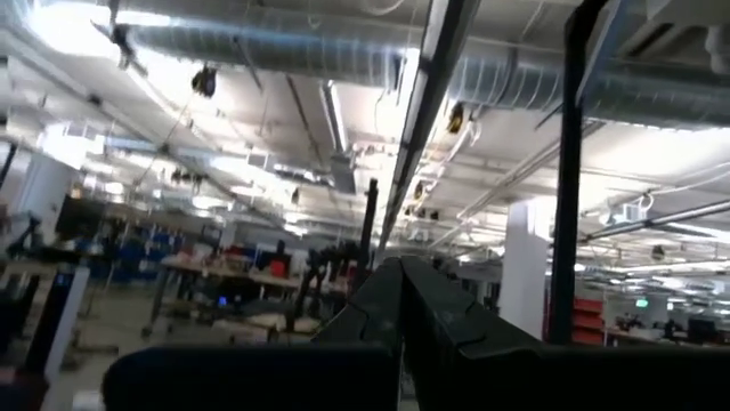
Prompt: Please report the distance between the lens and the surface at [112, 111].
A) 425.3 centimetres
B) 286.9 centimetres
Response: A

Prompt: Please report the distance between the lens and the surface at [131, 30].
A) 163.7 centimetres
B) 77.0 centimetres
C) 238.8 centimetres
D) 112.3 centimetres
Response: C

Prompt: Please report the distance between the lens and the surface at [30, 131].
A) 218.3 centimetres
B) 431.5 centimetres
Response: B

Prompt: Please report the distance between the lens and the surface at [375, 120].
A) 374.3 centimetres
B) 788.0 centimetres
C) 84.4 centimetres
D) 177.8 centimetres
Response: A

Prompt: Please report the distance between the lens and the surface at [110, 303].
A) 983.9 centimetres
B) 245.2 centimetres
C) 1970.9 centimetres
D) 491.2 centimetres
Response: D

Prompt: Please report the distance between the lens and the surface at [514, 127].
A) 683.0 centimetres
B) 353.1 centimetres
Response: B

